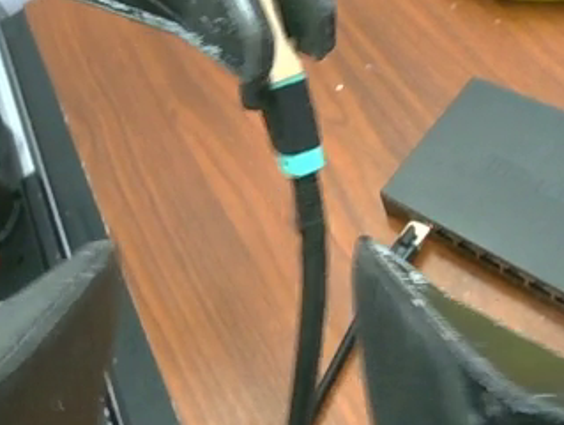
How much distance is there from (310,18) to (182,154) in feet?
1.23

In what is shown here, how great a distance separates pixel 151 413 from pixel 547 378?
1.186 feet

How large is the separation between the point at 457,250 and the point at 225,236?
14.6cm

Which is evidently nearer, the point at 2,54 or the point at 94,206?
the point at 94,206

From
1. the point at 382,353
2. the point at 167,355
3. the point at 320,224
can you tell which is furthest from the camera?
the point at 167,355

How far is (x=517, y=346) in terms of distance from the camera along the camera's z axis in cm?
9.1

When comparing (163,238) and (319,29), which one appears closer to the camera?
(319,29)

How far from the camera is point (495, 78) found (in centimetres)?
46.0

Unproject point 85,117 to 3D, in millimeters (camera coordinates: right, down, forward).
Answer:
(-160, -77, 554)

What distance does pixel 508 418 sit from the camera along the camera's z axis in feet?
0.22

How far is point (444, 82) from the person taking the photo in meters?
0.47

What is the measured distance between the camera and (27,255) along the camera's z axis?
48.7cm

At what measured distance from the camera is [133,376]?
426 millimetres

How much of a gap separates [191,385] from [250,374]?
36 millimetres

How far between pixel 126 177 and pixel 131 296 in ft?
0.32

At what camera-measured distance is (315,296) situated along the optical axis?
0.17 meters

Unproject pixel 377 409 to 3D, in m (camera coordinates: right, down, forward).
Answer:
(0.017, 0.035, 0.127)

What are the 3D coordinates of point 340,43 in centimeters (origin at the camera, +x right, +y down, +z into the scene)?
(4.3, -12.6, 51.6)

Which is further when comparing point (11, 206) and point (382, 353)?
point (11, 206)

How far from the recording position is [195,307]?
437 mm

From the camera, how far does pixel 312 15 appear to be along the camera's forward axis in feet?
0.45

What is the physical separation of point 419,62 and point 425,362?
16.43 inches

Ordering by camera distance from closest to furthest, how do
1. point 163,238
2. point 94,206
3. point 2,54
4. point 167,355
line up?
1. point 167,355
2. point 163,238
3. point 94,206
4. point 2,54
